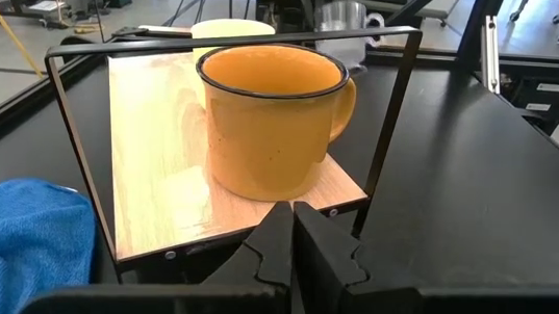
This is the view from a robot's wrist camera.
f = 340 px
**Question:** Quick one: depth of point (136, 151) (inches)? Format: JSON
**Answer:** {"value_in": 12}

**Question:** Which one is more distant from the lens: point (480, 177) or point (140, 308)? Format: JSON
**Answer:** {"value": "point (480, 177)"}

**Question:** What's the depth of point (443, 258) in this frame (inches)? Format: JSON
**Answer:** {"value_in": 12}

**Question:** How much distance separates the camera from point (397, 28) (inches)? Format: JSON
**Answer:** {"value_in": 8}

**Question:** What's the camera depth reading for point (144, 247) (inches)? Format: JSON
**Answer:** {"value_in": 9}

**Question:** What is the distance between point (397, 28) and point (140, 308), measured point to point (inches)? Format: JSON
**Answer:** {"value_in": 8}

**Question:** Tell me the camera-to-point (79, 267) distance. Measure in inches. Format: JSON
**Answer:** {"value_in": 10}

